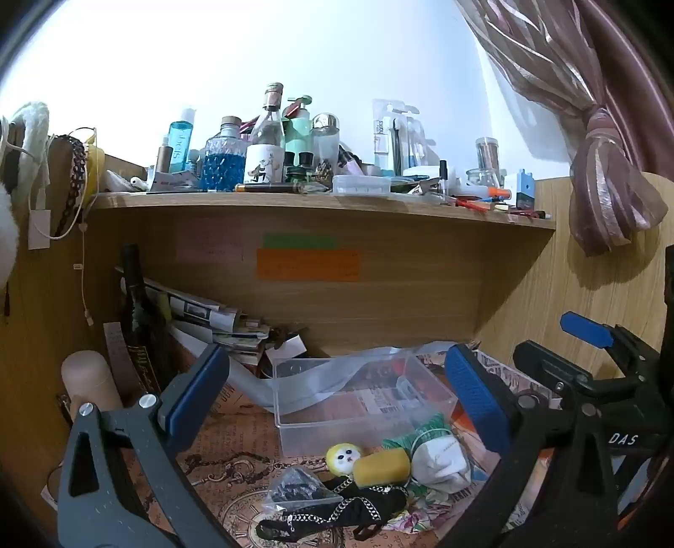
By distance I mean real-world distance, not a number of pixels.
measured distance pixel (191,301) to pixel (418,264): 44 centimeters
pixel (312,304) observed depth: 52 centimeters
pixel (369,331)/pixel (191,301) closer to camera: pixel (191,301)
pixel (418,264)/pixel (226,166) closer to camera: pixel (226,166)
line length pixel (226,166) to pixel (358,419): 35 centimeters
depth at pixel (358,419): 28 centimeters
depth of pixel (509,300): 46 centimeters
